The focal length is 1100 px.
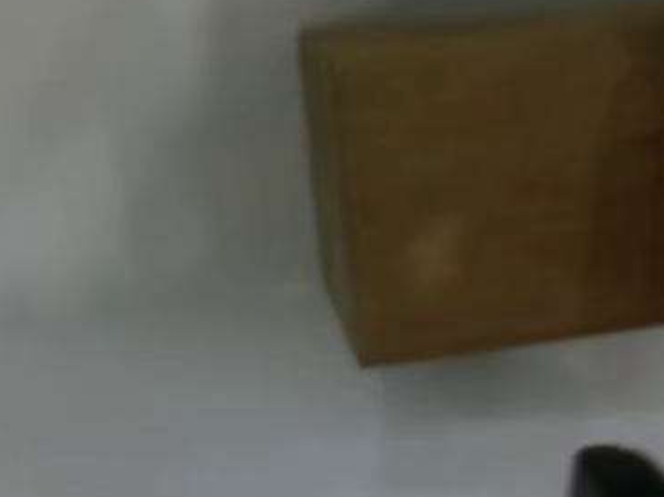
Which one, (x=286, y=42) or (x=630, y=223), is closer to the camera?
(x=630, y=223)

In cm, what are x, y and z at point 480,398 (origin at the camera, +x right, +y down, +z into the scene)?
(2.0, 2.0, 14.7)

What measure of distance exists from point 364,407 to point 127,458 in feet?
0.10

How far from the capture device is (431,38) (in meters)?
0.11

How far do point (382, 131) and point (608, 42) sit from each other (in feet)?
0.07

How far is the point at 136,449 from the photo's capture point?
0.14 m

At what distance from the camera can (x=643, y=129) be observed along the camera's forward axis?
0.360ft

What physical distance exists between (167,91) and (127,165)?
0.01m

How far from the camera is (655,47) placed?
108 mm

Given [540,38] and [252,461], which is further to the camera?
[252,461]

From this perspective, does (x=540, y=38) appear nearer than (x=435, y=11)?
Yes

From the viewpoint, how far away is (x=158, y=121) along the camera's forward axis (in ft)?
0.43

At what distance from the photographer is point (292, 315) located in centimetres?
14.1

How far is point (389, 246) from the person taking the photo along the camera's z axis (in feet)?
0.36

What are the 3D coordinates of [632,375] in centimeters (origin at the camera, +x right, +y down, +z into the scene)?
(4.0, 1.7, 14.9)

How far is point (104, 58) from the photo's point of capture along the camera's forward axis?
13.0cm

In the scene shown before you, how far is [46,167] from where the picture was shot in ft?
0.43

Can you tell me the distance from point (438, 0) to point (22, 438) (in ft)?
0.25

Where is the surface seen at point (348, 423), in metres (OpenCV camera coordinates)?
(0.002, 0.023, 0.146)

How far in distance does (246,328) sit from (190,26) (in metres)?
0.04
